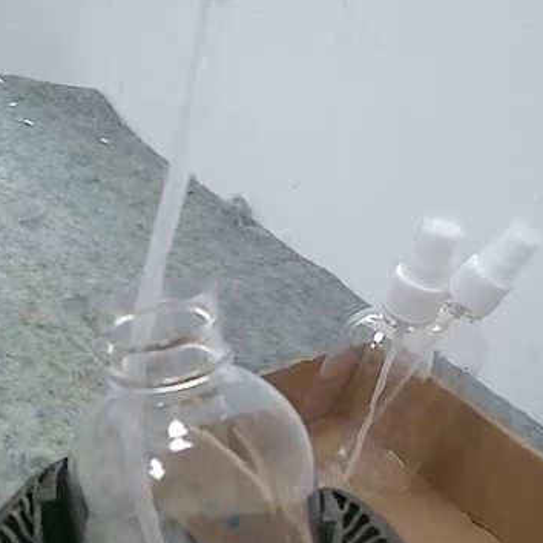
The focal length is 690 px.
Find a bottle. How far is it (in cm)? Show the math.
Position in the image: (189, 434)
Opposite edges: (81, 506), (315, 493)
Apparent span = sqrt((315 - 81)^2 + (506 - 493)^2) = 234 px
Physical span ≈ 3.9 cm
Distance from the camera = focal length * physical span / apparent span = 690 * 3.9 / 234 = 11.5 cm
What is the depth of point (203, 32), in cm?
61.9
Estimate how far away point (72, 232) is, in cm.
49.1
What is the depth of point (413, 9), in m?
0.486
